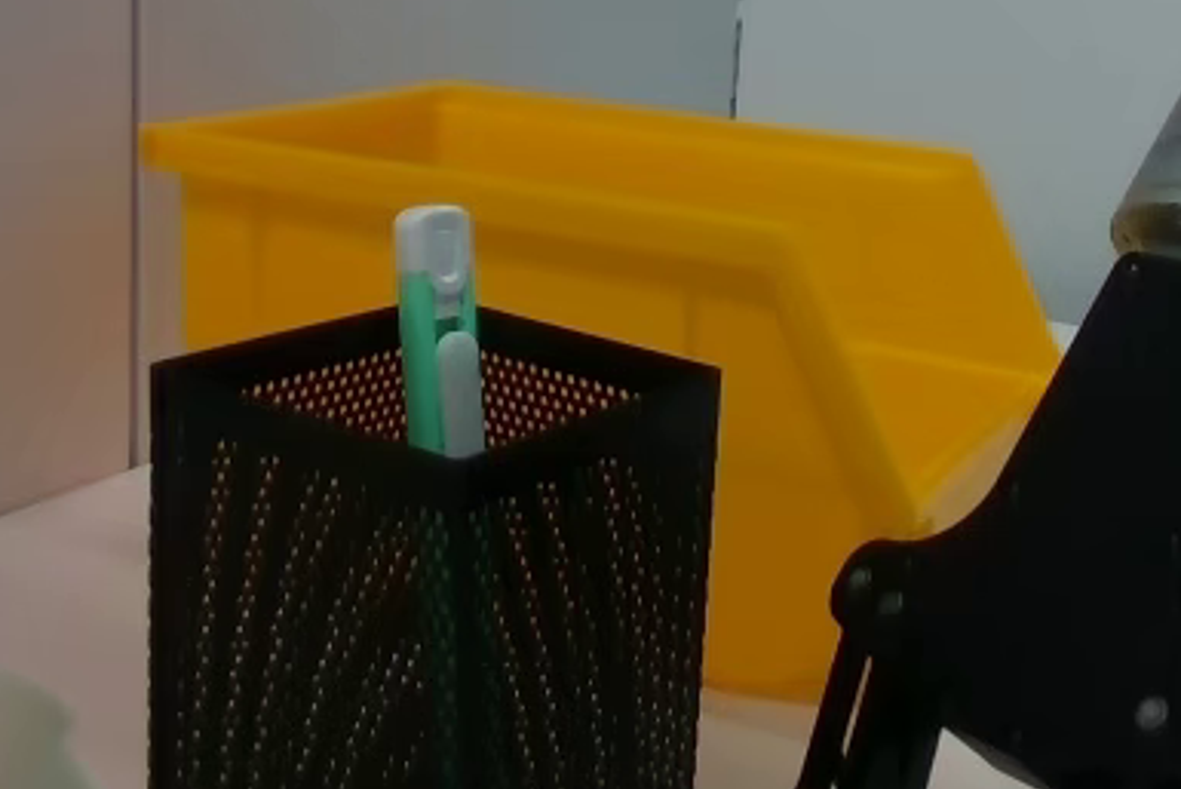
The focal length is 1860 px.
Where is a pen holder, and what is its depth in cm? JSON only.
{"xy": [421, 652], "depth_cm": 29.7}
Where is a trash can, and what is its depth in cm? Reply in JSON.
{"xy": [719, 314], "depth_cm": 43.1}
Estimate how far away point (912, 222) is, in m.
0.543
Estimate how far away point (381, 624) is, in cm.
30.0
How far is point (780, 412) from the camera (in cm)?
43.0
